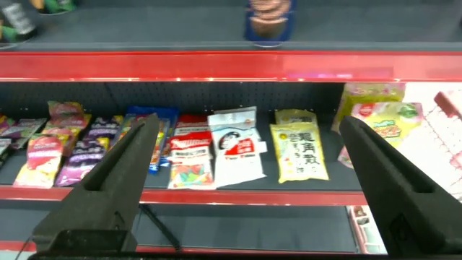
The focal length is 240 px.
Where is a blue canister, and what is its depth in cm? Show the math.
Position in the image: (268, 13)
Edge pixels: (245, 23), (293, 23)
Apparent size = 293 − 245 = 48 px
Actual size ≈ 6.1 cm
Distance = focal length × actual size / apparent size = 240 × 6.1 / 48 = 30.5 cm
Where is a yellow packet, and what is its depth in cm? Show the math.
Position in the image: (296, 136)
Edge pixels: (277, 156), (321, 149)
Apparent size = √((321 − 277)² + (156 − 149)²) = 45 px
Actual size ≈ 13.0 cm
Distance = focal length × actual size / apparent size = 240 × 13.0 / 45 = 69.3 cm
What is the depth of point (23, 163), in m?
0.713
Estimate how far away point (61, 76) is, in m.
0.329
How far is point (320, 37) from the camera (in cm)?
31.5
